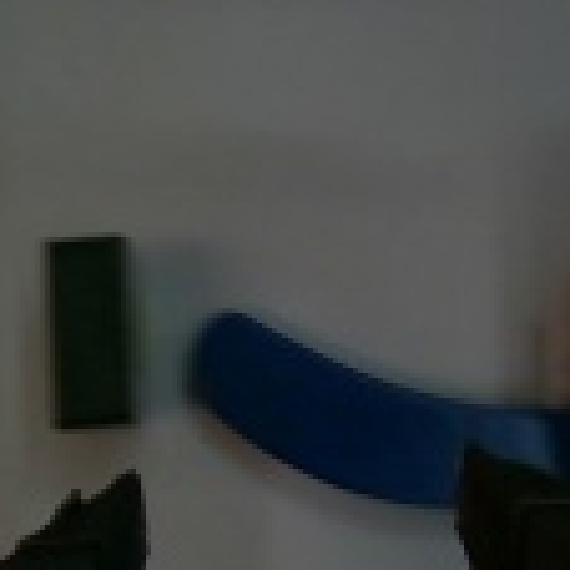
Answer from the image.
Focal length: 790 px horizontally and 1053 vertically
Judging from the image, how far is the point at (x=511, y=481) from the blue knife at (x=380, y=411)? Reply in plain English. Straight-line distance, the point at (x=511, y=481) to the blue knife at (x=380, y=411): 10.5 centimetres.
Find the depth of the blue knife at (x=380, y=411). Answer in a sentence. The blue knife at (x=380, y=411) appears at a camera distance of 22.8 centimetres.
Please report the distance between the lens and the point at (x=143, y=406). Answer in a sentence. The picture puts the point at (x=143, y=406) at a depth of 23.2 centimetres.
